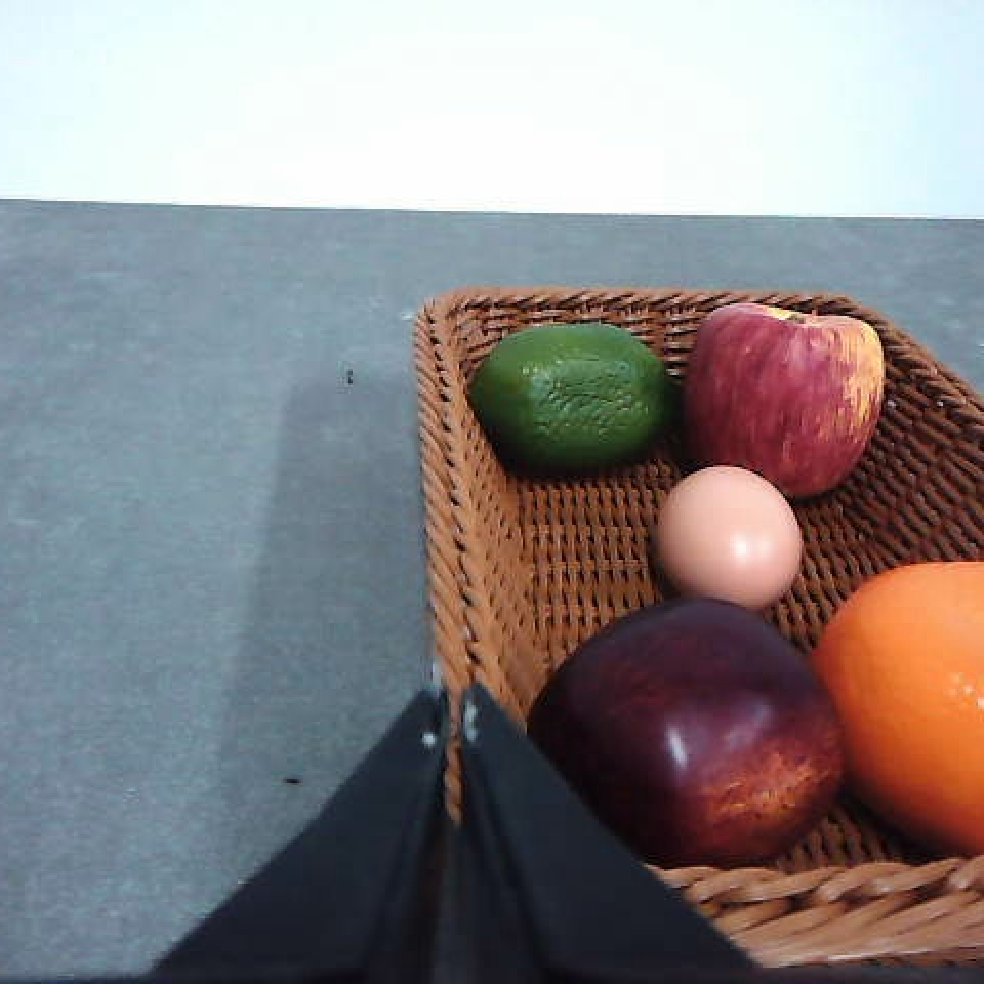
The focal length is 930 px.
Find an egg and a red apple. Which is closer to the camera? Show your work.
Egg: at (728, 542), depth ≈ 28.1 cm
Red apple: at (784, 384), depth ≈ 32.6 cm
Comparison: 28.1 < 32.6
Answer: egg
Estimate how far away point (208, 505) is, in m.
0.365
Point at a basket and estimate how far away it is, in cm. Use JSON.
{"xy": [538, 562], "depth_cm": 32.6}
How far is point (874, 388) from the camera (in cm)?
33.4
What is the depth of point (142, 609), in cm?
31.2
